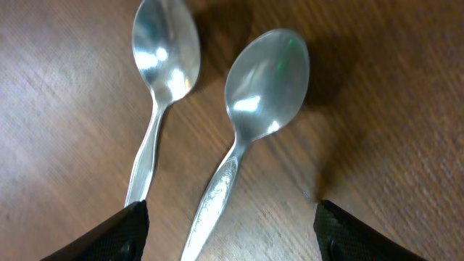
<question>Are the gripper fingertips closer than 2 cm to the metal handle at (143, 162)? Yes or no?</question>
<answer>no</answer>
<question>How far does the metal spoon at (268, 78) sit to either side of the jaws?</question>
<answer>Relative to the jaws, the side-to-side position of the metal spoon at (268, 78) is 1.2 cm right.</answer>
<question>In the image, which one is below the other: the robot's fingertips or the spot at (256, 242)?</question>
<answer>In the image, the spot at (256, 242) is below the robot's fingertips.</answer>
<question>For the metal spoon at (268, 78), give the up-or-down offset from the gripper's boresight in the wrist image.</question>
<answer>The TCP, moving up or down in the tool frame to center on the metal spoon at (268, 78), needs to go 5.4 cm up.</answer>
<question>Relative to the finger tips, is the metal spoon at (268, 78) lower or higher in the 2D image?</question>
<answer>The metal spoon at (268, 78) is higher in the 2D image.</answer>
